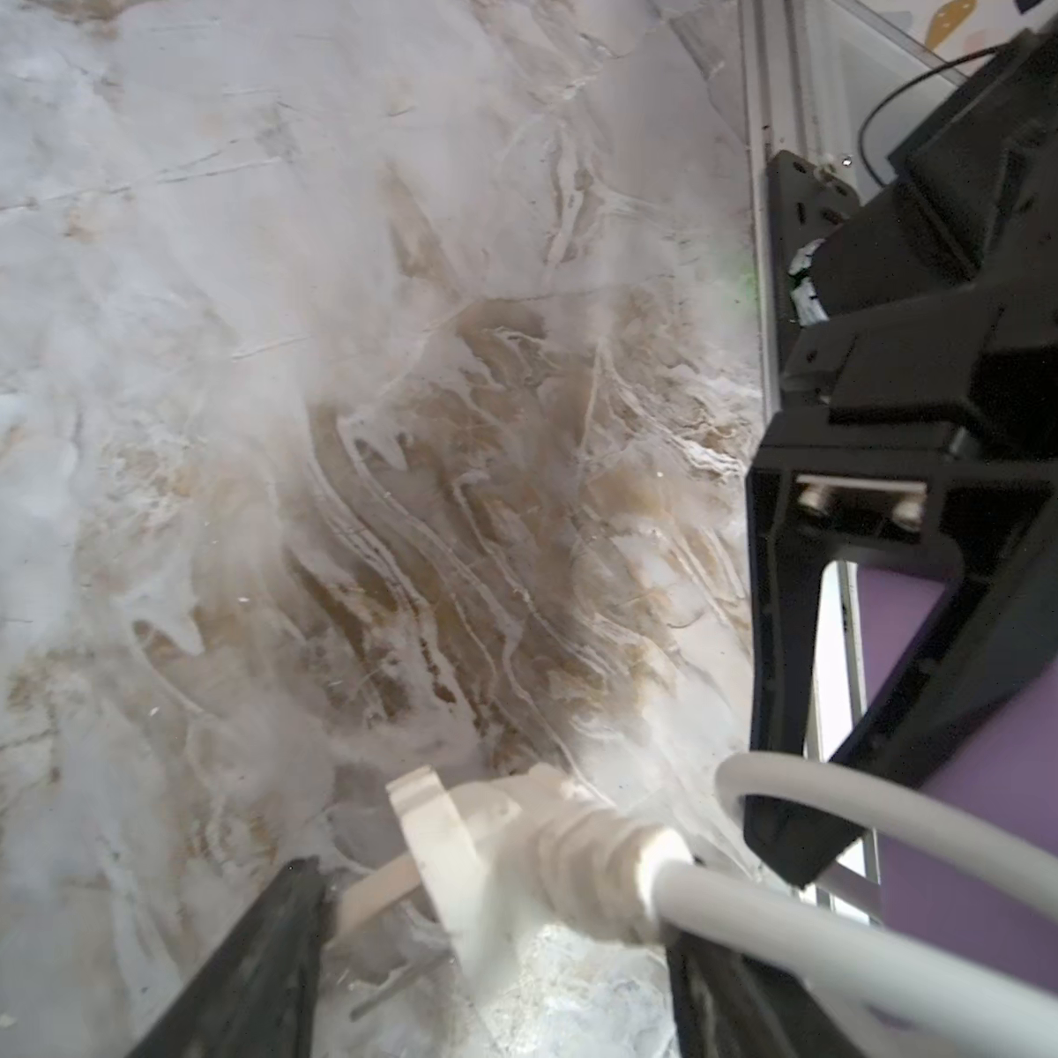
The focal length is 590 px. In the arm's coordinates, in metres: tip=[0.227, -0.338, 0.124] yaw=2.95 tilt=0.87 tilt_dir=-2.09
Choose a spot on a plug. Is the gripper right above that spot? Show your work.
Plug: pixel (483, 852)
Spot straight below the gripper: (494, 887)
Gap right in the image ~ -0.002 m
Gap up in the image ~ 0.005 m
Image right, in the arm's axes = (cos(yaw), sin(yaw)) = (cos(2.95), sin(2.95)) = (-0.982, 0.190)
Image up, in the arm's axes = (-sin(yaw), cos(yaw)) = (-0.190, -0.982)
Move = gap right * image right + gap up * image up = -0.002 * (-0.982, 0.190) + 0.005 * (-0.190, -0.982) = (0.001, -0.005) m
New position = tip + move = (0.227, -0.338) + (0.001, -0.005) = (0.228, -0.343) m
Distance to move = sqrt(0.001**2 + (-0.005)**2) = 0.005 m
Lined up (within 0.02 m)? 0.005 < 0.02, so yes
